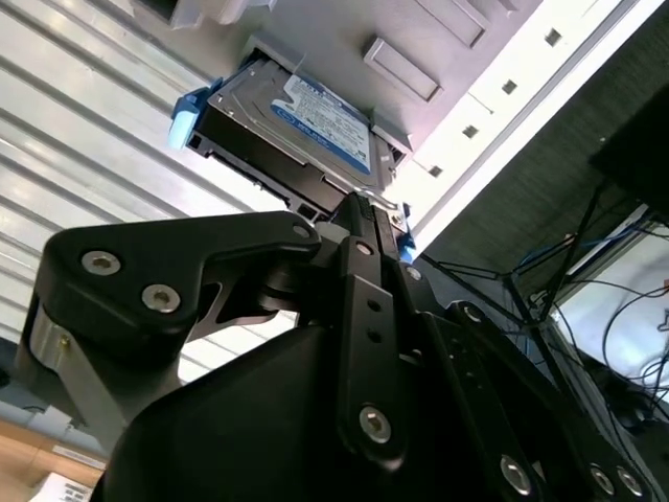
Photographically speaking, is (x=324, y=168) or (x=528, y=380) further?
(x=324, y=168)

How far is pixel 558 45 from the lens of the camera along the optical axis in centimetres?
28.0

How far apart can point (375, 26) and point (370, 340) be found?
25.4 centimetres

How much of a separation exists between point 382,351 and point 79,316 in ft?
0.18

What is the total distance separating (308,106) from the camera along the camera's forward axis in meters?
0.23

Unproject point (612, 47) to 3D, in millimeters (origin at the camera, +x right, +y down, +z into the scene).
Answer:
(191, -137, 280)

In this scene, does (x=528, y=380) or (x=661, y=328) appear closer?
(x=528, y=380)

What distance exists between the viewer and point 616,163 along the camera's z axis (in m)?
1.08

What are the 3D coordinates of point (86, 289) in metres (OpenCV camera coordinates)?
(-0.040, 0.007, 0.067)

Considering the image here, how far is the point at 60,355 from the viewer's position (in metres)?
0.07

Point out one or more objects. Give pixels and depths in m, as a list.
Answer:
- disk (315, 116): 0.221 m

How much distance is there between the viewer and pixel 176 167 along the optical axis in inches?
13.36

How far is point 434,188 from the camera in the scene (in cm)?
34.0

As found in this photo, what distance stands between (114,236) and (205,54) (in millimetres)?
254

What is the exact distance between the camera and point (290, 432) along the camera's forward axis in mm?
64

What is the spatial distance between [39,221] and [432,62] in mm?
360

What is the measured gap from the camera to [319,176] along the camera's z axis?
0.17 m

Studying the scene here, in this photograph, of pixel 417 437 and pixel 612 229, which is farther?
pixel 612 229
